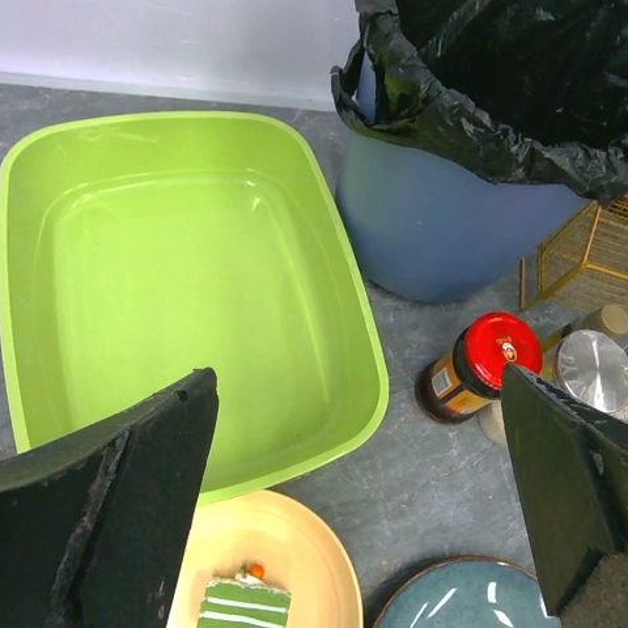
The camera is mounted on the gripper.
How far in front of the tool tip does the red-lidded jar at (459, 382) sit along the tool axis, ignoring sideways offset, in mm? 151 millimetres
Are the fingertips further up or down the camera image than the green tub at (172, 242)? down
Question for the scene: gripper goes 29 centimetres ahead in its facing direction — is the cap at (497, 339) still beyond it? nope
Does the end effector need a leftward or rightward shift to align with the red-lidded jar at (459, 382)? right
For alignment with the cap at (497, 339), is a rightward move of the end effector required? yep
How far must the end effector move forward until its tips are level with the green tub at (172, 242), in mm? 312 millimetres
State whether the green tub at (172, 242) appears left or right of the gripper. left
